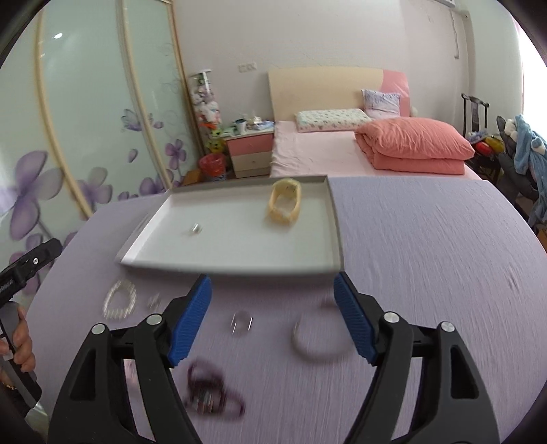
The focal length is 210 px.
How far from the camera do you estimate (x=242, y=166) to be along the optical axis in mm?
2008

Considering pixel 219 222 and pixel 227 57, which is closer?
pixel 219 222

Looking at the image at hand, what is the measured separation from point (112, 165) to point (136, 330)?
138.6 centimetres

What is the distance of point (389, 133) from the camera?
90.6cm

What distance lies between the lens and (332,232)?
0.887 ft

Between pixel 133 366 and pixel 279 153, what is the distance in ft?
4.424

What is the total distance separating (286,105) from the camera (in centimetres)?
184.2

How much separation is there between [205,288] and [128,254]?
27.0cm

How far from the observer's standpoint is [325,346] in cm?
16.8

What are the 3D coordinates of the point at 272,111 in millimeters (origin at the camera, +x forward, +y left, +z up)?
(1956, 0, 1125)

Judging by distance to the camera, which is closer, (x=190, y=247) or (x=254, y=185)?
(x=190, y=247)

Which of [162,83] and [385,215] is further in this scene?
[162,83]

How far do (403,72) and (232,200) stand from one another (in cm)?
240.9

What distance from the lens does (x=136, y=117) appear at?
3.804 feet

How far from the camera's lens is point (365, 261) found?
23.7 centimetres

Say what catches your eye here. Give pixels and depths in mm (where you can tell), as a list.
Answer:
- dark necklace (212, 392)
- silver ring (241, 323)
- purple tablecloth (427, 256): 220 mm
- white tray (232, 266)
- yellow bracelet (283, 203)
- white bangle (317, 341)

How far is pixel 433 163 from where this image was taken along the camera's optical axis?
87.8cm

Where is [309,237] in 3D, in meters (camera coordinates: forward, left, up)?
(0.283, -0.049, -0.021)
